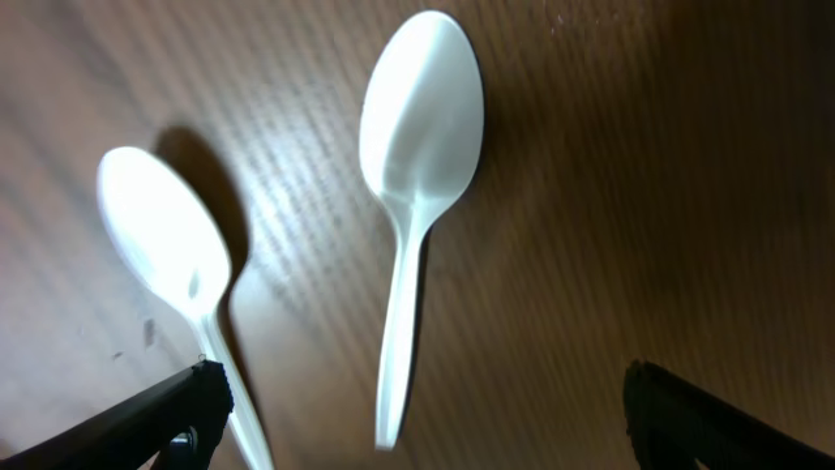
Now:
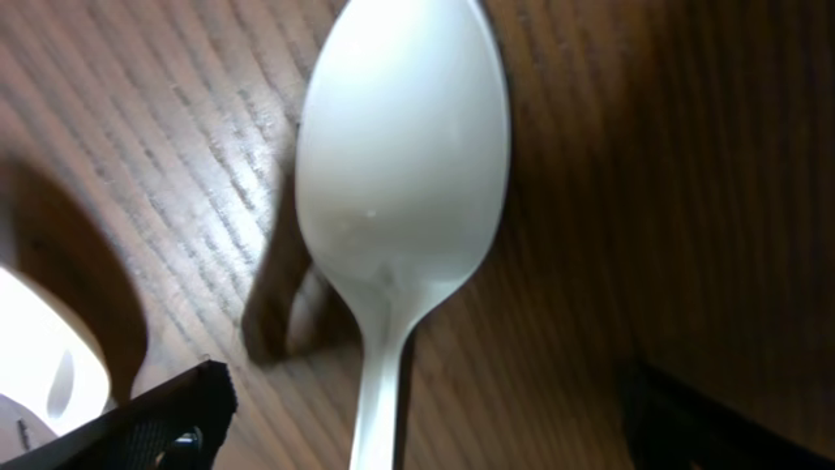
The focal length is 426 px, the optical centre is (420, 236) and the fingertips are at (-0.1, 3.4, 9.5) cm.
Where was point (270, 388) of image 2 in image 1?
[329, 286]
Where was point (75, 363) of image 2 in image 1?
[199, 270]
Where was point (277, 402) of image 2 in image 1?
[333, 297]
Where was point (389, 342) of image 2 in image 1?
[410, 246]
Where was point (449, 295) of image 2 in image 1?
[446, 210]
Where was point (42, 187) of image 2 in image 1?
[194, 144]
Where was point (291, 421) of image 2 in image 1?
[342, 312]
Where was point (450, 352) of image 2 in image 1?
[451, 255]
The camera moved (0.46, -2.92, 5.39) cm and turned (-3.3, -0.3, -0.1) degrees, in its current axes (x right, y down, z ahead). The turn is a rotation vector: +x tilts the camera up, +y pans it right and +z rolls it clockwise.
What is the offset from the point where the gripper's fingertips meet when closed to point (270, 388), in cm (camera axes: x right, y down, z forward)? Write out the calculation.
Match in image 1: (329, 286)
Lens distortion: small
Corrected for the turn = (329, 286) rotated by (3.3, 0.3, 0.1) degrees = (332, 261)
Disparity in y = 261 - 388 = -127 px
Pixels from centre = 261 - 236 = 25 px
Depth = (focal length * move down - pixels from centre * move ahead) / disparity = (426 * (-2.92) - 25 * 5.39) / (-127) = (-1243.92 - 134.75) / (-127) = -1378.67 / (-127) = 10.9 cm
Right of the camera = (x - centre x) * depth / focal length = (270 - 420) * 10.9 / 426 = -3.8 cm
Down from the camera = (y - centre y) * depth / focal length = (388 - 236) * 10.9 / 426 = 3.9 cm
Offset = (right, down, depth) - fingertips = (-3.8, 3.9, 10.9) - (-0.1, 3.4, 9.5) = (-3.7, 0.5, 1.4) cm
Is that point where the fingertips would close? maybe
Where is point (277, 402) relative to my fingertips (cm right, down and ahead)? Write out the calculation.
Match in image 1: (333, 297)
Lens distortion: small
Corrected for the turn = (333, 297) rotated by (3.3, 0.3, 0.1) degrees = (336, 272)
Disparity in y = 272 - 402 = -130 px
Pixels from centre = 272 - 236 = 36 px
Depth = (focal length * move down - pixels from centre * move ahead) / disparity = (426 * (-2.92) - 36 * 5.39) / (-130) = (-1243.92 - 194.04) / (-130) = -1437.96 / (-130) = 11.1 cm
Right of the camera = (x - centre x) * depth / focal length = (277 - 420) * 11.1 / 426 = -3.7 cm
Down from the camera = (y - centre y) * depth / focal length = (402 - 236) * 11.1 / 426 = 4.3 cm
Offset = (right, down, depth) - fingertips = (-3.7, 4.3, 11.1) - (-0.1, 3.4, 9.5) = (-3.6, 0.9, 1.6) cm
Is that point where the fingertips would close? maybe
